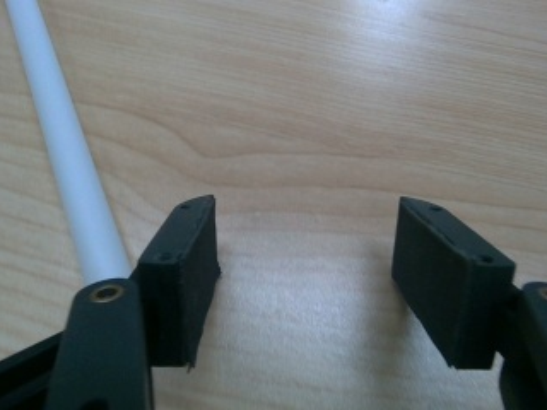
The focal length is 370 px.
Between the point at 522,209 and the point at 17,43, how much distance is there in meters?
0.205

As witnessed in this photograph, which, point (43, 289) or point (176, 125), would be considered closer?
point (43, 289)

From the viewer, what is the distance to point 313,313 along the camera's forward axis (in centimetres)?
10.5

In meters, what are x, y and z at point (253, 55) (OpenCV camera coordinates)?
(-0.008, -0.064, 0.158)

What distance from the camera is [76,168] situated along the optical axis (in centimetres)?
11.7

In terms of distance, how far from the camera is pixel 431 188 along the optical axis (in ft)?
0.417

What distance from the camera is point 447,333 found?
0.073m

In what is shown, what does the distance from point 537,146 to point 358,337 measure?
0.103m

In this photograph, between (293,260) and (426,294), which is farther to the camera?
(293,260)

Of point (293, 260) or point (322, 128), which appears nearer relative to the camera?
point (293, 260)

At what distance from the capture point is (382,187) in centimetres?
12.7

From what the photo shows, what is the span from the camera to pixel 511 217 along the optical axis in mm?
122

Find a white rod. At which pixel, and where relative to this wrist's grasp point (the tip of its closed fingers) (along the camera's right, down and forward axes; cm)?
(67, 154), offset (-7.6, -2.5, 0.7)

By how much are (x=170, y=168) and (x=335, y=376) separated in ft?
0.274

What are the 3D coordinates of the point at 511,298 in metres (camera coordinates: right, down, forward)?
(0.043, 0.017, 0.067)

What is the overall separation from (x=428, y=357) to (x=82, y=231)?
4.07 inches

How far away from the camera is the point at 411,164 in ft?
0.432

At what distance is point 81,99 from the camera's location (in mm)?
142
